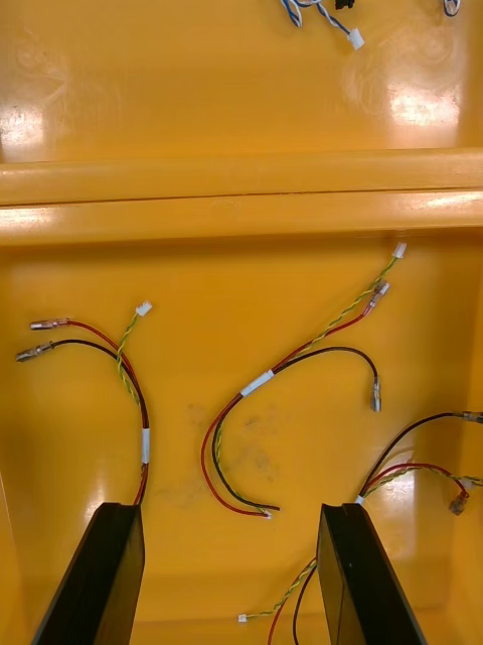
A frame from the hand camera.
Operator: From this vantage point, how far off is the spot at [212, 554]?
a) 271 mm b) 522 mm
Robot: a
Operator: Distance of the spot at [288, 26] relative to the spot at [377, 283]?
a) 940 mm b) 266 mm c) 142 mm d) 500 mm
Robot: c
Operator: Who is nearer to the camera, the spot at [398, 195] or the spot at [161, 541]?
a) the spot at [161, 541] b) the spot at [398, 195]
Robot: b
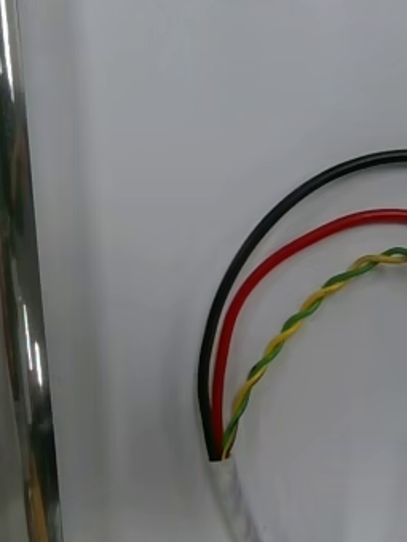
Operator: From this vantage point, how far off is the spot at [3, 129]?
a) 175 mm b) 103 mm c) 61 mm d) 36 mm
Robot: b
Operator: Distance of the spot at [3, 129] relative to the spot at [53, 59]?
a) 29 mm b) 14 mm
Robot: b
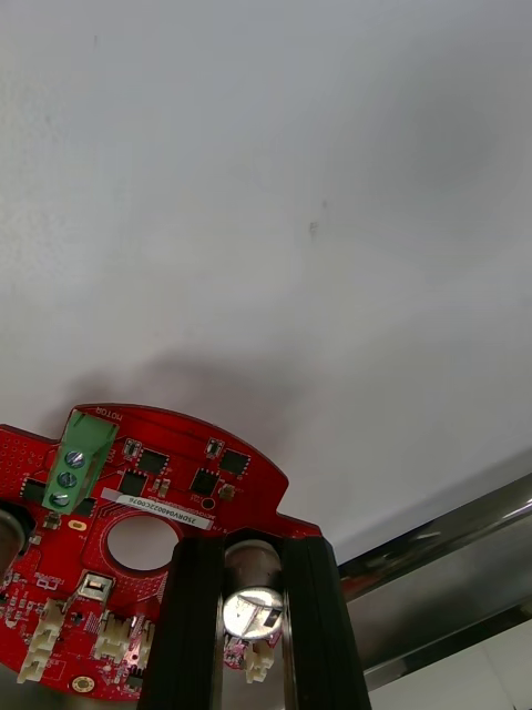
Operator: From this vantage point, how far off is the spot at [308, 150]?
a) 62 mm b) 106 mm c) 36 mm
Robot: b
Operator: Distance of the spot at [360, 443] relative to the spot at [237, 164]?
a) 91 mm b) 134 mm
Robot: a
